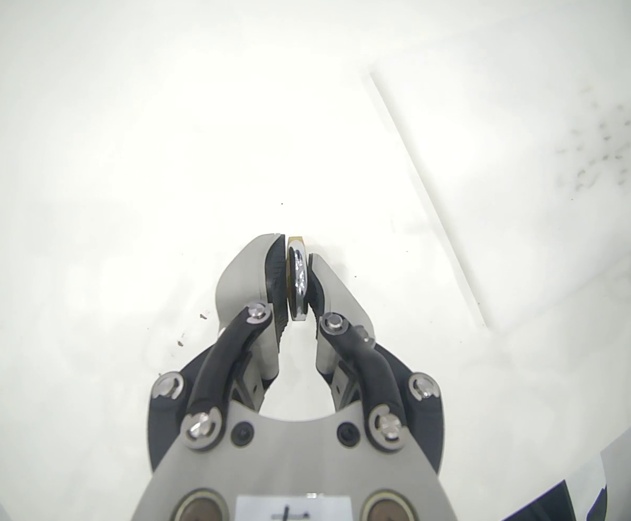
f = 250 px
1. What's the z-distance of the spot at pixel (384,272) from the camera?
~17.0 centimetres
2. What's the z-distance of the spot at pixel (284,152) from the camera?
~16.1 centimetres
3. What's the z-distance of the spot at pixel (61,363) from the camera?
~15.1 centimetres
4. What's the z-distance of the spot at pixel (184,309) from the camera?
~15.8 centimetres
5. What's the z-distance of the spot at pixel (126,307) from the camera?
~15.4 centimetres
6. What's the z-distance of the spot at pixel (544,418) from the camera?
~18.7 centimetres
